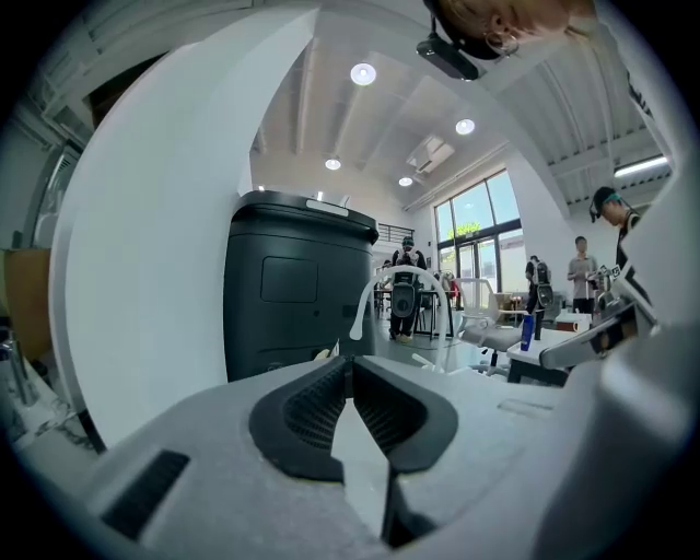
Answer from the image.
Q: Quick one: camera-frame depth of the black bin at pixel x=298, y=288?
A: 17.7 inches
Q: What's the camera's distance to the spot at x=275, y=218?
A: 16.7 inches
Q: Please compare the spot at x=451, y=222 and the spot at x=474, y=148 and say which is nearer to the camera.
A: the spot at x=474, y=148
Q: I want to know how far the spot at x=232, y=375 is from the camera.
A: 13.8 inches
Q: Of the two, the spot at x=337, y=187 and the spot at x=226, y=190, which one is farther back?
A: the spot at x=337, y=187
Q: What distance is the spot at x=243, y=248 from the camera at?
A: 15.8 inches
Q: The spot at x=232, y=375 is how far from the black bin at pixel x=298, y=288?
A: 12.2 inches
